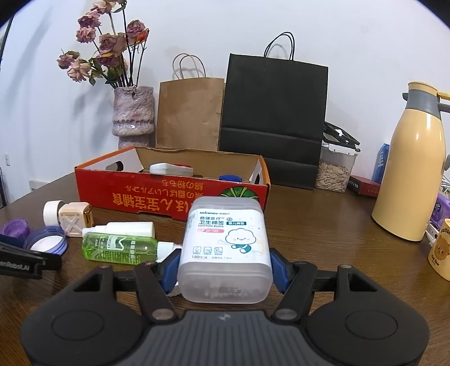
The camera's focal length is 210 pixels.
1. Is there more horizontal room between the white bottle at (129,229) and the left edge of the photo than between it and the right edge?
No
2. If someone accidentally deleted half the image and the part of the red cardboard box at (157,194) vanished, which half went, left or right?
Left
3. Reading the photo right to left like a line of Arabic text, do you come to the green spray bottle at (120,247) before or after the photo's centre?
After
